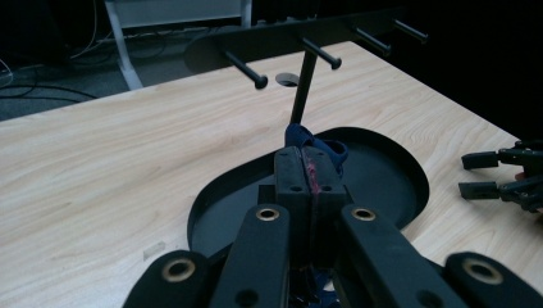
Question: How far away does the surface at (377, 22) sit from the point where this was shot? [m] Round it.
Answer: Close to 0.26 metres.

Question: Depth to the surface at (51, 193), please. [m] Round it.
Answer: Looks like 0.30 metres.

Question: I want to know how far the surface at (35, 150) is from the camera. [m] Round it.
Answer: About 0.34 metres.

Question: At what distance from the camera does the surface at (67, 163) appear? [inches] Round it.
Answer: Somewhere near 13 inches.

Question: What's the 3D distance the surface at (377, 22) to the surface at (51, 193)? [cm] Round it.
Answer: approx 38 centimetres

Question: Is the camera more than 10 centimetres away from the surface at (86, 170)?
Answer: Yep

